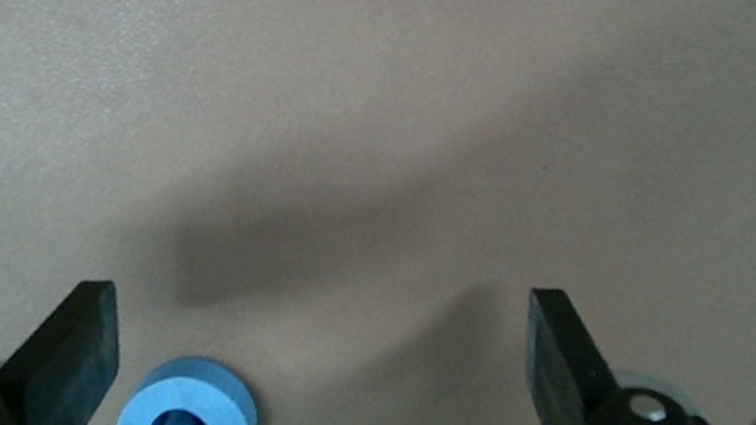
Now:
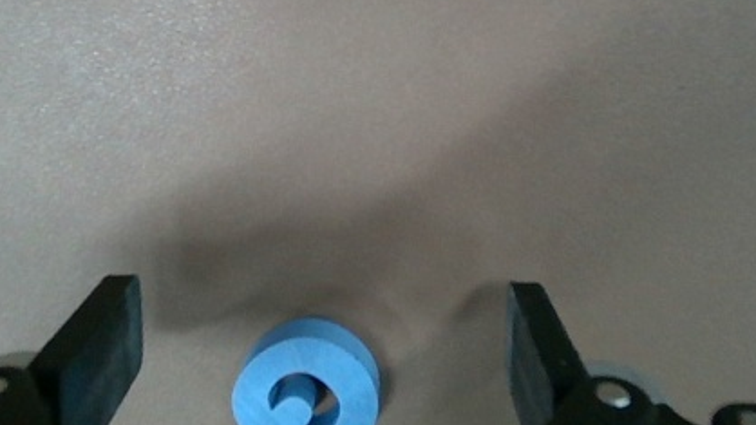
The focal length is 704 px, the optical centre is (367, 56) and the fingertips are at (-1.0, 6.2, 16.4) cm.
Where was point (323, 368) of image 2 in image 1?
[201, 406]
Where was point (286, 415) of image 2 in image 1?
out of view
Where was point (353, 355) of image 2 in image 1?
[229, 396]
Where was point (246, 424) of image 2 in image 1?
out of view
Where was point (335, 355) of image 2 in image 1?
[212, 395]
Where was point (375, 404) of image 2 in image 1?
out of view
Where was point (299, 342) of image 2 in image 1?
[179, 381]
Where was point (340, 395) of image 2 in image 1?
out of view
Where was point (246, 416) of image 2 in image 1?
out of view
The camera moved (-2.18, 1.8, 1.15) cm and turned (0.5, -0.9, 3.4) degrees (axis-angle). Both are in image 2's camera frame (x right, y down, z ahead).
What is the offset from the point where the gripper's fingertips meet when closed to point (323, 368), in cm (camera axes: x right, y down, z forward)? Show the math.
Same point in image 1: (201, 406)
Lens distortion: small
Without the rotation = (201, 406) rotated by (-0.5, 0.9, -3.4) degrees = (233, 421)
Parallax in x = 233 − 323 = -90 px
Pixels from centre = 233 − 367 = -134 px
Depth = (focal length × move right − pixels from centre × move ahead) ÷ parallax = (704 × (-2.18) − (-134) × 1.15) ÷ (-90) = (-1534.72 − (-154.1)) ÷ (-90) = -1380.62 ÷ (-90) = 15.3 cm
Right of the camera = (x − centre x) × depth ÷ focal length = (323 − 367) × 15.3 ÷ 704 = -1.0 cm
Down from the camera = (y − centre y) × depth ÷ focal length = (368 − 56) × 15.3 ÷ 704 = 6.8 cm
Offset = (right, down, depth) − fingertips = (-1.0, 6.8, 15.3) − (-1.0, 6.2, 16.4) = (0.0, 0.6, -1.1) cm
Between the fingers? yes
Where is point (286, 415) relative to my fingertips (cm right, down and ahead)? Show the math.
Same point in image 1: out of view, so can't triangulate
Depth ≈ 15.4 cm
Right of the camera = (x − centre x) × depth ÷ focal length = (286 − 367) × 15.4 ÷ 704 = -1.8 cm
Down from the camera = (y − centre y) × depth ÷ focal length = (415 − 56) × 15.4 ÷ 704 = 7.9 cm
Offset = (right, down, depth) − fingertips = (-1.8, 7.9, 15.4) − (-1.0, 6.2, 16.4) = (-0.8, 1.7, -1.0) cm
Between the fingers? maybe
